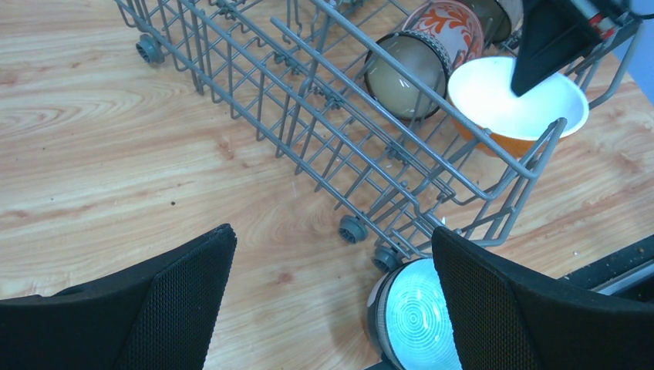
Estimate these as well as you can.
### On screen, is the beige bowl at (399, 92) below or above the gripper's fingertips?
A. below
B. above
B. above

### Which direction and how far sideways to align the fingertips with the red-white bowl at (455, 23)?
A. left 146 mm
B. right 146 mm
B. right 146 mm

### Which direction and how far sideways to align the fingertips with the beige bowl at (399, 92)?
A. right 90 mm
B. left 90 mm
A. right 90 mm

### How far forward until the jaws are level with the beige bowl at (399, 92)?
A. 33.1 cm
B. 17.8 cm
A. 33.1 cm

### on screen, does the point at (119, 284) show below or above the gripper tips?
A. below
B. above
A. below

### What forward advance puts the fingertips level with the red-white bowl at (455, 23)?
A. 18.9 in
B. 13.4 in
B. 13.4 in

